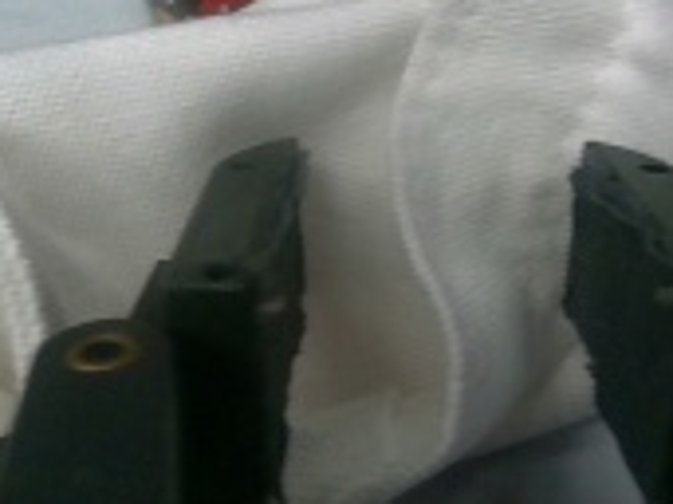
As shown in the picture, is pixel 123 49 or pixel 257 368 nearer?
pixel 257 368

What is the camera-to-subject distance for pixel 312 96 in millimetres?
92

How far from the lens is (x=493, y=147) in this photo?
3.57 inches

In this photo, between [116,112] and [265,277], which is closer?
[265,277]

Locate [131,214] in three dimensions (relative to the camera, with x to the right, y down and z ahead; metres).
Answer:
(-0.022, -0.004, 0.093)

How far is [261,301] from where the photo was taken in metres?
0.068

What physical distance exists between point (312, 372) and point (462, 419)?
2.0cm

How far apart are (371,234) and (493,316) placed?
0.66 inches

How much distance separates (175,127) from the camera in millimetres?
95

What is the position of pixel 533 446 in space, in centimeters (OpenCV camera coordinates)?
(2.6, 2.6, 11.6)

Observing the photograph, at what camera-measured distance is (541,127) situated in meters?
0.091

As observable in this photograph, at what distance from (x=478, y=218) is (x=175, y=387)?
4.0 centimetres

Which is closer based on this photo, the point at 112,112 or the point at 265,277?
the point at 265,277

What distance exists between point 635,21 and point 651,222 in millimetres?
33

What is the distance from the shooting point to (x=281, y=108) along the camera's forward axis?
3.60 inches

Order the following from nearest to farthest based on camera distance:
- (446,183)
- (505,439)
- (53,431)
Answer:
(53,431) < (446,183) < (505,439)

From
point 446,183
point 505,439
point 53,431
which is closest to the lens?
point 53,431

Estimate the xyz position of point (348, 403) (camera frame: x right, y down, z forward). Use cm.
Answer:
(0.1, 1.7, 9.7)

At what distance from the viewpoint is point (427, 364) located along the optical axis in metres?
0.095

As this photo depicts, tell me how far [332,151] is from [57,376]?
0.042 metres

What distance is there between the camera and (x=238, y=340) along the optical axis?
0.223ft

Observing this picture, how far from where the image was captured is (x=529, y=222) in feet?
0.305
